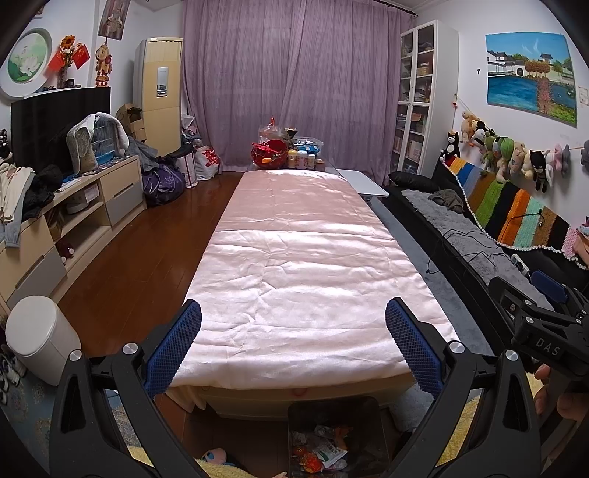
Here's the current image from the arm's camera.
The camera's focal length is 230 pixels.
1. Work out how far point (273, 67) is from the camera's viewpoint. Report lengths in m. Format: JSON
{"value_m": 1.95}
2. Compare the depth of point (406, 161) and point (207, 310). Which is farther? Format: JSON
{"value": "point (406, 161)"}
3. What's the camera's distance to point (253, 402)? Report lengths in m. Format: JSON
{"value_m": 0.38}
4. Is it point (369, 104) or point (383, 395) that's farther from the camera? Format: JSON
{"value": "point (369, 104)"}
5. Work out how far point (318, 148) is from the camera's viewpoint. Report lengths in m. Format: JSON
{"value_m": 1.35}
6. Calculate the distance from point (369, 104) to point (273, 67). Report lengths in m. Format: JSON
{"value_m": 1.16}
